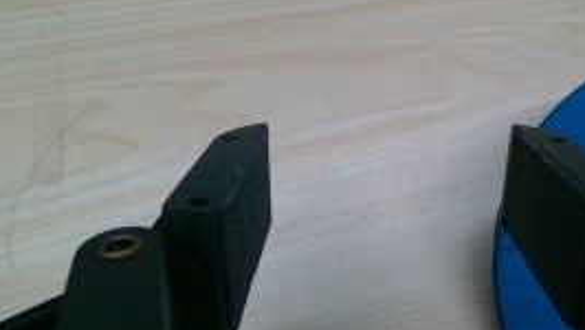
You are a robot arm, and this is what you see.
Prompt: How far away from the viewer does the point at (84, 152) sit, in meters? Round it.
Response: 0.17 m

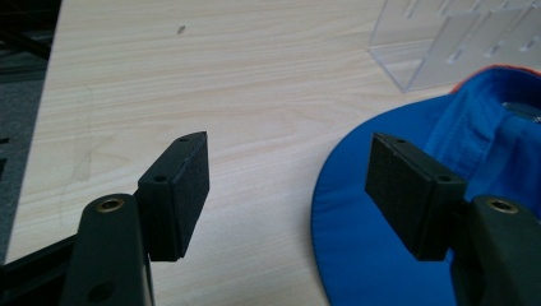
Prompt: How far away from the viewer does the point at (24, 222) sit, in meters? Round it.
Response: 0.15 m

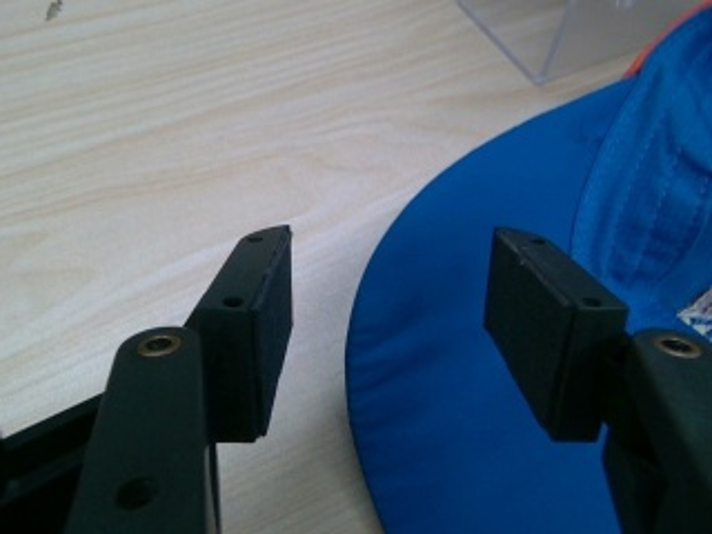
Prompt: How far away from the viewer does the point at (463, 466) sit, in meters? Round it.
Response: 0.12 m

